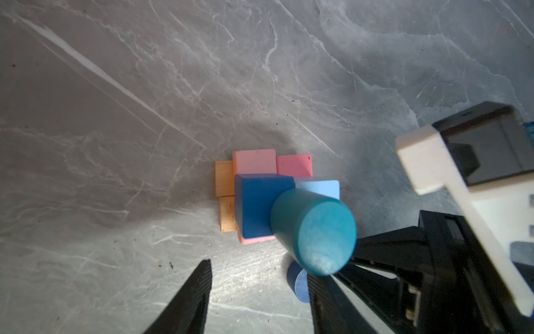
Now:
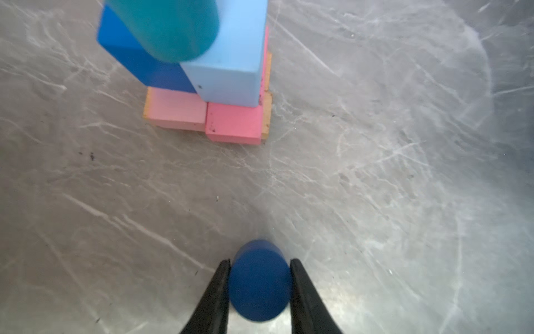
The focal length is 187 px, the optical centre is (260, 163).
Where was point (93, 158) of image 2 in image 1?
[172, 266]
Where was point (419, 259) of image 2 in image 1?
hidden
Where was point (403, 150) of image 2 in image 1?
[379, 202]
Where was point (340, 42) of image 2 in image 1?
[341, 132]
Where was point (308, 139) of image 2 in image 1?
hidden
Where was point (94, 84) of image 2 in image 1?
[157, 202]
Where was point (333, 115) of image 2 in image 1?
[340, 188]
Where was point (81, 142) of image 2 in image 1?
[158, 257]
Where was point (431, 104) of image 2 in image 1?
[393, 168]
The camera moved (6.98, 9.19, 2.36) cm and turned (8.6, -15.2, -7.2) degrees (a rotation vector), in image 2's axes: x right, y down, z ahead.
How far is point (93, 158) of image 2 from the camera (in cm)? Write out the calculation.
Same point in image 1: (172, 266)
Lens distortion: small, but non-square pixels can throw off triangulation
Depth ~ 12.1 cm
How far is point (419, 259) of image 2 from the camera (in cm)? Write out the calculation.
Same point in image 1: hidden, so can't triangulate
Depth ~ 12.0 cm
